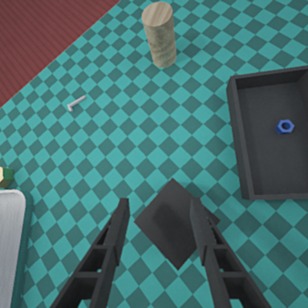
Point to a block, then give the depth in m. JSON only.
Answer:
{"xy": [171, 223], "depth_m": 0.156}

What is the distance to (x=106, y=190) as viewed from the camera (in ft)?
0.792

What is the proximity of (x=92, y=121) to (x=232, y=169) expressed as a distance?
0.749 feet

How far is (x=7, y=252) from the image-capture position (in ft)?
0.816

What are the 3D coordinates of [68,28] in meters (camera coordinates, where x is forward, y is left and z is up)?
(1.252, 0.643, 0.952)

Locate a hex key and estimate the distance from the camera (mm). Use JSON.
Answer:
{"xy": [75, 102], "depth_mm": 286}

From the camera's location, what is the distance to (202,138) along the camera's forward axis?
0.229m

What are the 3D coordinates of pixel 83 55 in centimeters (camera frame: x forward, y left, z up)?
(31.4, 13.3, 18.8)

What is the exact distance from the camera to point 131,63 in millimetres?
286

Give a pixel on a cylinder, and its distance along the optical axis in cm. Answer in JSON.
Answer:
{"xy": [160, 33], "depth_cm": 21.2}

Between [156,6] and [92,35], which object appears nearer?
[156,6]

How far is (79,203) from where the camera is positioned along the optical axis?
24.6 cm

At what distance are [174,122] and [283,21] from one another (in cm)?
23.3

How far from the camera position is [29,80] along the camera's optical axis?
1207 mm

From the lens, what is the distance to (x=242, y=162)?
0.617 ft

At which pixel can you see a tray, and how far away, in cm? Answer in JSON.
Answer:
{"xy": [292, 151], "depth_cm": 19.8}

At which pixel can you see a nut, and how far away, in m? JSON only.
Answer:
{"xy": [288, 127], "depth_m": 0.202}

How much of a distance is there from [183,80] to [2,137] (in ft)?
1.122

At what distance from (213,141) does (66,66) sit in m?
0.305

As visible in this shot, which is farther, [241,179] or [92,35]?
[92,35]

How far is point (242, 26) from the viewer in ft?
0.843
